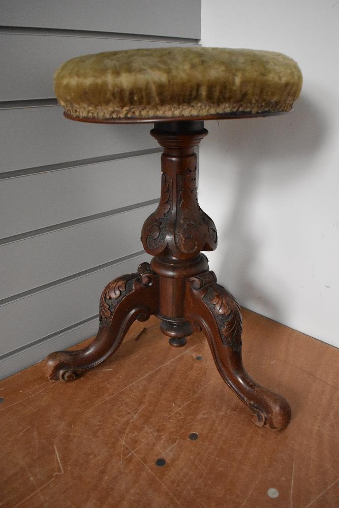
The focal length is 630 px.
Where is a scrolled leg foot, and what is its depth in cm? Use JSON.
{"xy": [229, 349], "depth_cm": 104.4}
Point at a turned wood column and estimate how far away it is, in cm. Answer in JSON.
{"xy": [178, 225], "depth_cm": 101.6}
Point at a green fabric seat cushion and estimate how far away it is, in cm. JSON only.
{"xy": [176, 83], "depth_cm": 80.6}
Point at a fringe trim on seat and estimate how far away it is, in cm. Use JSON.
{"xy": [174, 109], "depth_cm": 82.9}
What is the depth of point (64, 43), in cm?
107.5
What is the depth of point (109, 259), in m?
1.281
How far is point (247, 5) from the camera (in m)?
1.179
